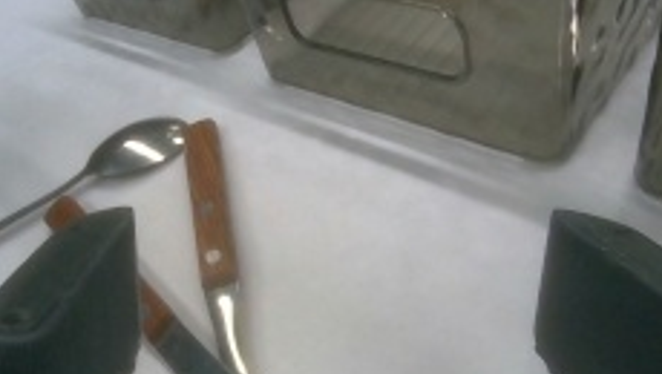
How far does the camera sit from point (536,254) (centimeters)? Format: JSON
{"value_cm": 21.3}
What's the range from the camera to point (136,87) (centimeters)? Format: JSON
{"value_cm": 33.8}
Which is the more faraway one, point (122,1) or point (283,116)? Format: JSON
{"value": "point (122,1)"}
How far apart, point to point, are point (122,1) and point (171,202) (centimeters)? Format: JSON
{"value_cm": 15.9}
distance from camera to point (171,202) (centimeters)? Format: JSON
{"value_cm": 27.1}
